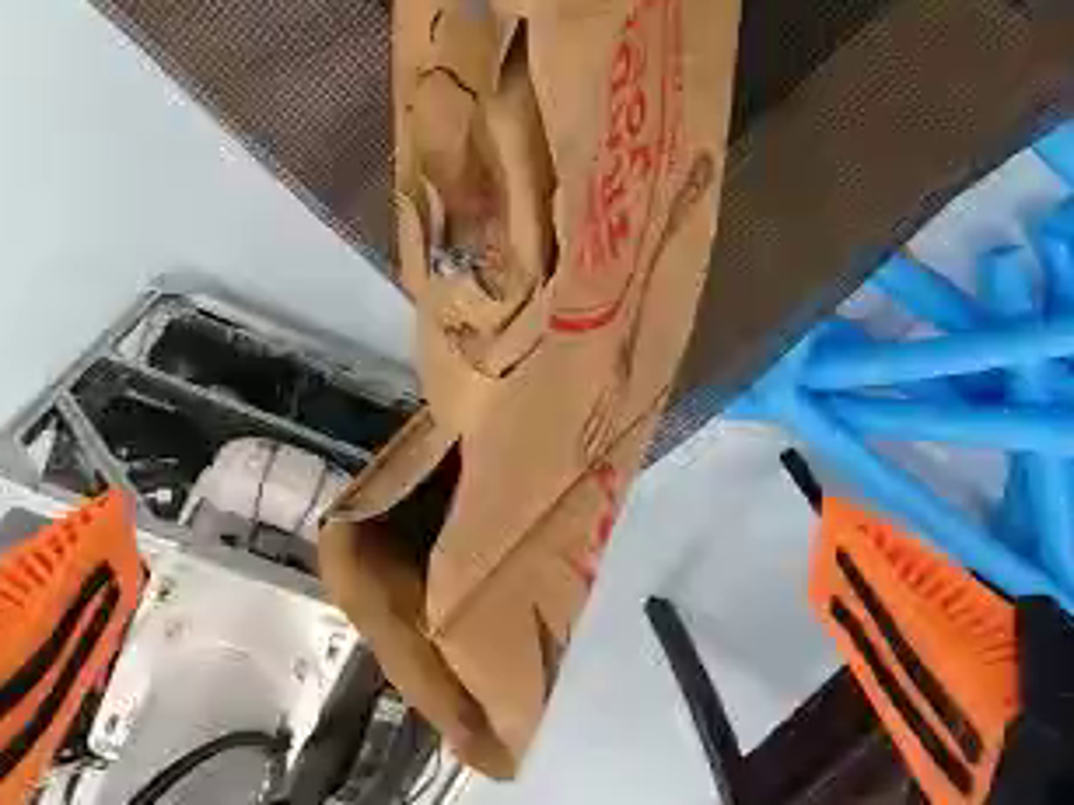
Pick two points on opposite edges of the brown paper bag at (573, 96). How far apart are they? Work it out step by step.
Real span ≈ 18.9 cm
Endpoints: (391, 60), (724, 127)
Apparent span = √((724 − 391)² + (127 − 60)²) = 340 px
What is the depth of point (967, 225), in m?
1.20
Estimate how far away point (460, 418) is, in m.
0.24
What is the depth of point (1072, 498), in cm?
121.3
